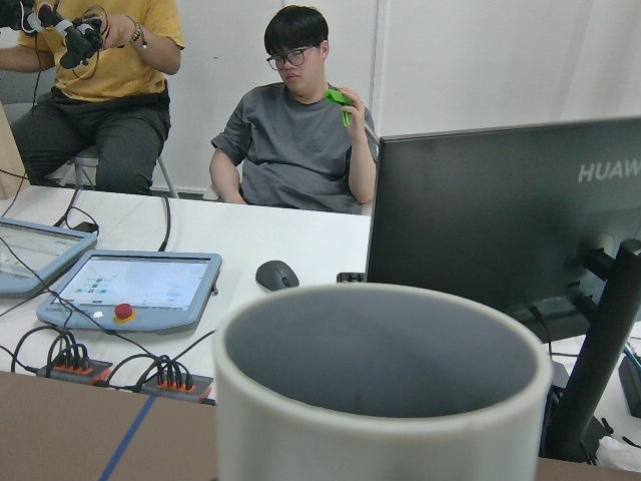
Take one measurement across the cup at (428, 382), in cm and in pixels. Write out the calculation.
True size ≈ 7.5 cm
Opposite edges: (217, 382), (550, 382)
Size in the image = 550 − 217 = 333 px
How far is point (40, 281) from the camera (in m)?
0.912
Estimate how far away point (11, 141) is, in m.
1.258
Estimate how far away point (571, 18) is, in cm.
193.5
